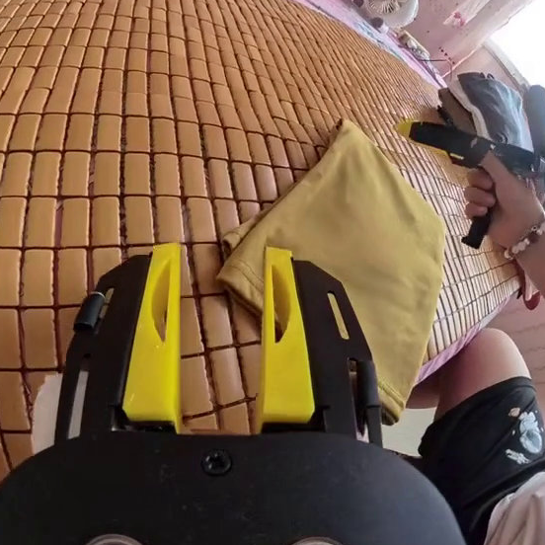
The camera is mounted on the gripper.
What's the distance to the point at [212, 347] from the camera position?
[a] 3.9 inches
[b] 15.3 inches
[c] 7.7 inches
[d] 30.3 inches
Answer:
c
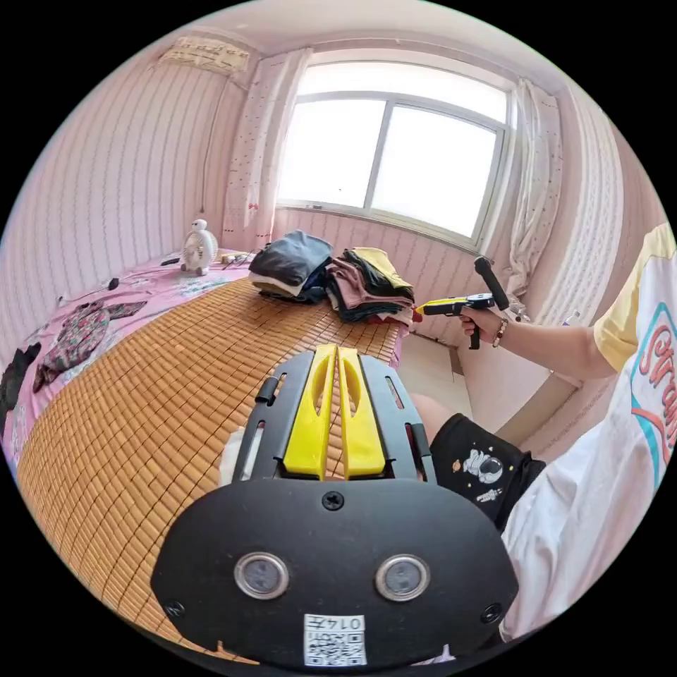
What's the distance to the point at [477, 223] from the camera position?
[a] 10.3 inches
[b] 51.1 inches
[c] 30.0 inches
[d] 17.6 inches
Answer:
b
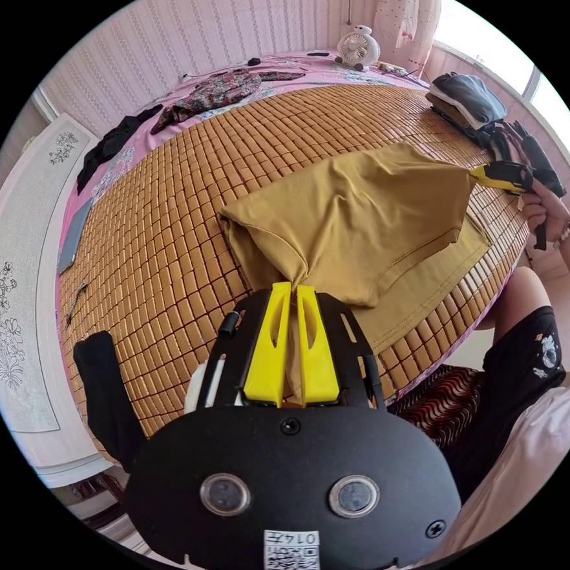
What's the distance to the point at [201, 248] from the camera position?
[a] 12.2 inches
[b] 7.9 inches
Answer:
a
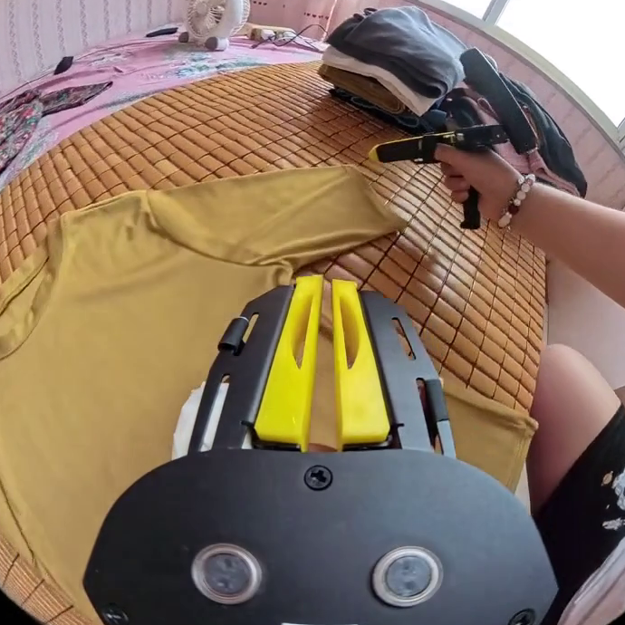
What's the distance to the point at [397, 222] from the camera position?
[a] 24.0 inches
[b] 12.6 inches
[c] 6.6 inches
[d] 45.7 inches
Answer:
b
